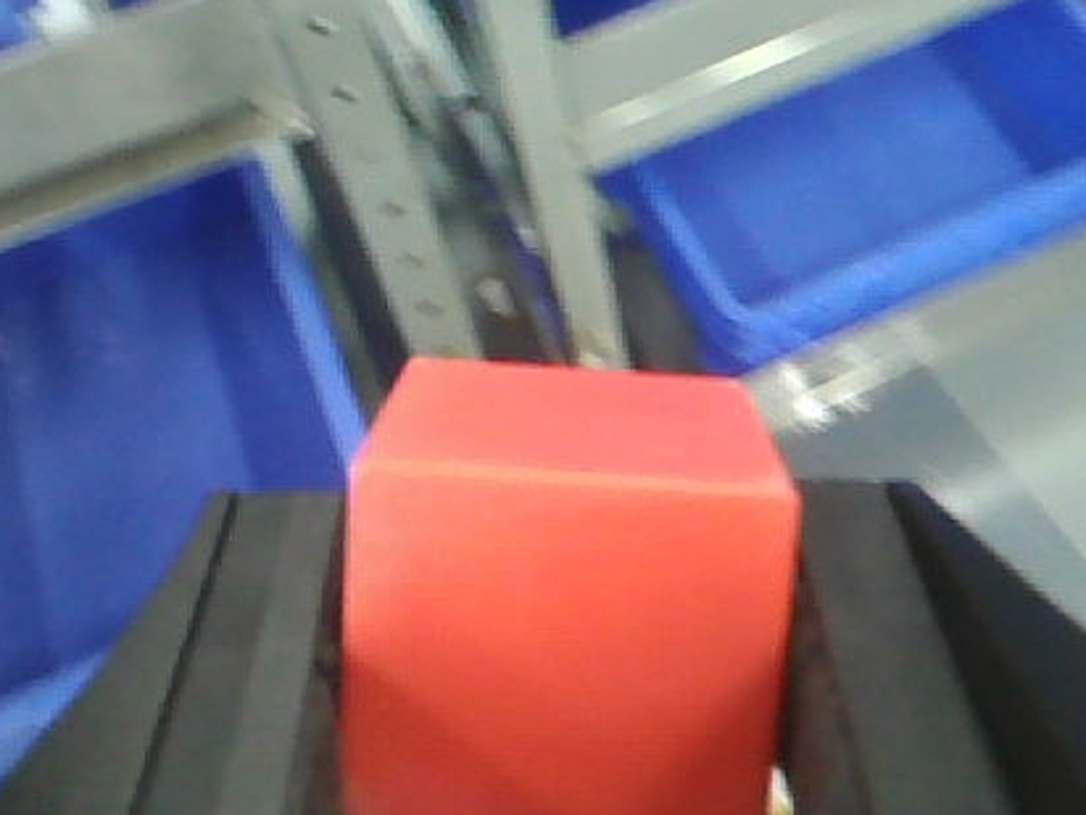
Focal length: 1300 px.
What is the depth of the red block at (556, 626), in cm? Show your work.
Physical size ≈ 3.3 cm
Opposite edges: (344, 612), (786, 642)
Apparent size = sqrt((786 - 344)^2 + (642 - 612)^2) = 443 px
Distance from the camera = focal length * physical size / apparent size = 1300 * 3.3 / 443 = 9.7 cm
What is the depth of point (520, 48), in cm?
76.1
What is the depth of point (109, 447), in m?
1.06
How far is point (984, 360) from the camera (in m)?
1.27
